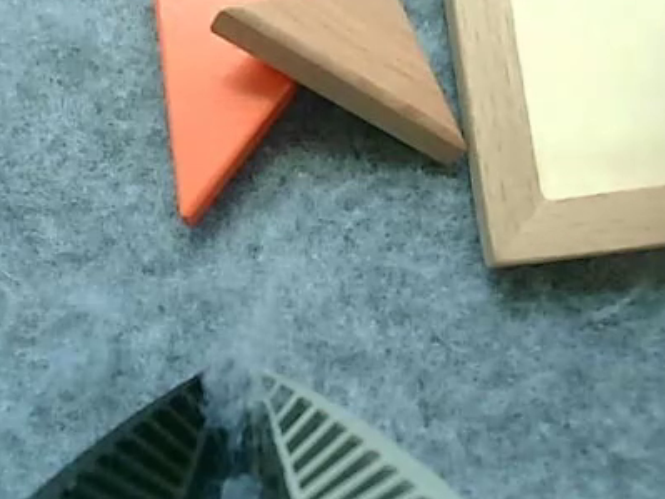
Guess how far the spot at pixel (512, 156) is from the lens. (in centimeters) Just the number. 12.7
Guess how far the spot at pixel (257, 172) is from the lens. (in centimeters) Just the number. 13.6
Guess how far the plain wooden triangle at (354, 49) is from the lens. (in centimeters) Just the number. 12.3
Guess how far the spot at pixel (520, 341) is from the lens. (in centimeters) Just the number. 13.1
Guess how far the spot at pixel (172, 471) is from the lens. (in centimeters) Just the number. 10.3
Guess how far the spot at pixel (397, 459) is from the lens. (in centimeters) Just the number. 9.8
